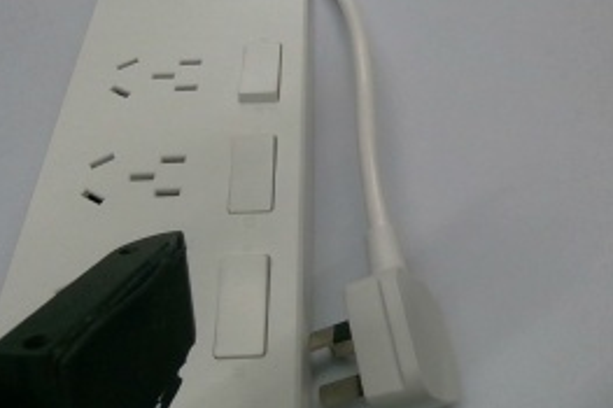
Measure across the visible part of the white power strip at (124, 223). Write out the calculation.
Actual span ≈ 8.6 cm
Endpoints: (26, 223), (306, 223)
Span in the image = 306 - 26 = 280 px
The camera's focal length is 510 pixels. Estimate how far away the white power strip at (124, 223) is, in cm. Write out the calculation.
Depth = focal length * actual span / span in the image = 510 * 8.6 / 280 = 15.7 cm
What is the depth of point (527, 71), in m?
0.22
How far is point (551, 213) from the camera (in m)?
0.18
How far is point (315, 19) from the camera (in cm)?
23.3
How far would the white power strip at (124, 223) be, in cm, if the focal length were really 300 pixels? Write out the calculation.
Depth = focal length * actual span / span in the image = 300 * 8.6 / 280 = 9.2 cm
